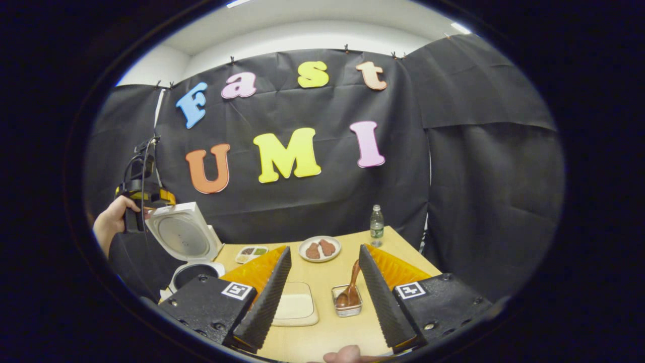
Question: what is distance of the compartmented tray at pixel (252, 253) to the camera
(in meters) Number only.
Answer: 0.714

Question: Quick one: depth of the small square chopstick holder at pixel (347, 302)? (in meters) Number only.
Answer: 0.337

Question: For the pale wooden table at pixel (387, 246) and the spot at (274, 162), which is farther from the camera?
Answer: spot at (274, 162)

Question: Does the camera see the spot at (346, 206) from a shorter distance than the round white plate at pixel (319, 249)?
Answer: no

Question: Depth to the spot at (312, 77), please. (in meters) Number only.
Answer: 0.842

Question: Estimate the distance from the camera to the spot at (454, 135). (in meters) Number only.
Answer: 0.735

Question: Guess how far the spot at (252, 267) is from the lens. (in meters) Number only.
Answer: 0.095

